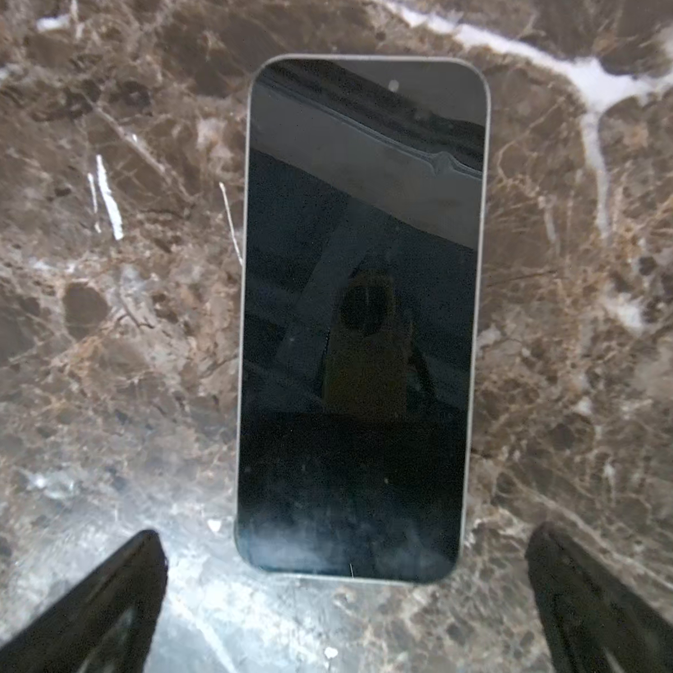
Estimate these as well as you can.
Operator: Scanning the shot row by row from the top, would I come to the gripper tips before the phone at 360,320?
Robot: no
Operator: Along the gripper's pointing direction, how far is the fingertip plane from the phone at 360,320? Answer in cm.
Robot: 4.6
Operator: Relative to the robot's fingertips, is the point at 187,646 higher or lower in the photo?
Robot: lower
